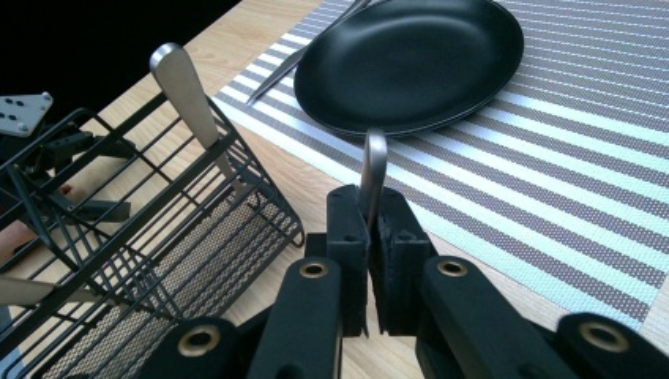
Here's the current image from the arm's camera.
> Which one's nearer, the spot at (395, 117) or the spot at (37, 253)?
spot at (395, 117)
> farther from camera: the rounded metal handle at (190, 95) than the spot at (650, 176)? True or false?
false
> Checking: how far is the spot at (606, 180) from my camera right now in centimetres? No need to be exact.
23
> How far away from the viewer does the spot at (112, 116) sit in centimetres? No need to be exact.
48
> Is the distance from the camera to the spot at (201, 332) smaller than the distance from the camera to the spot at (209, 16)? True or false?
true
